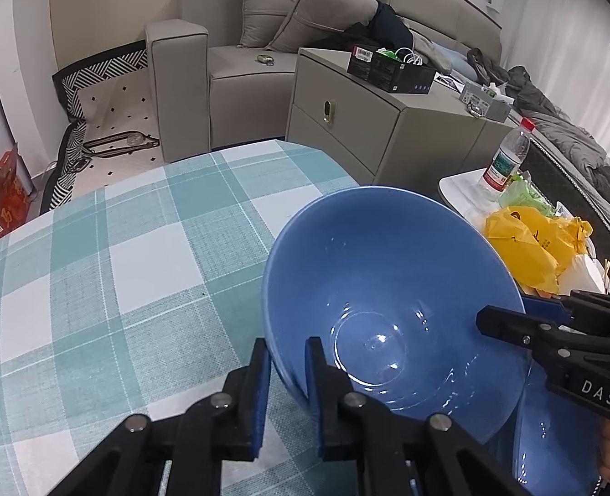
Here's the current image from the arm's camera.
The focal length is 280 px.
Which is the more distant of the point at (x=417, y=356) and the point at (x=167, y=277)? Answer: The point at (x=167, y=277)
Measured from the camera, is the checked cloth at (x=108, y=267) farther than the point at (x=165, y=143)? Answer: No
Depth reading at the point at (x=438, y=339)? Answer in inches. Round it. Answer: 7 in
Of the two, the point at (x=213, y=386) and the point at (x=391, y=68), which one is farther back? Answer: The point at (x=391, y=68)
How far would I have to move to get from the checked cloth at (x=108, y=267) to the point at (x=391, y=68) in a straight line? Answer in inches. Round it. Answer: 22 in
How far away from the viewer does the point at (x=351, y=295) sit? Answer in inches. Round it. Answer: 8 in
